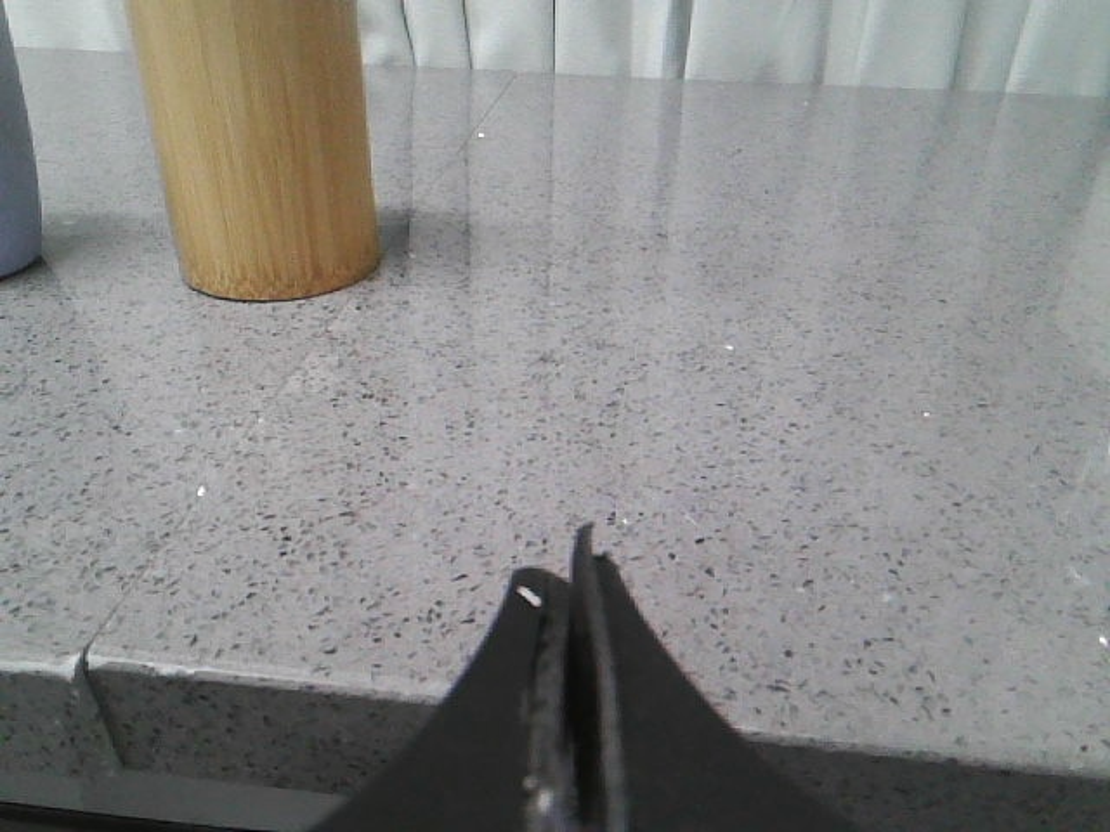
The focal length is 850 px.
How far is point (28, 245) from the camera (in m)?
0.354
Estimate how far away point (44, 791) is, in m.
0.201
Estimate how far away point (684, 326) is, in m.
0.326
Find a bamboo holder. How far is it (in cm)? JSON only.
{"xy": [255, 104], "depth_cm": 29.8}
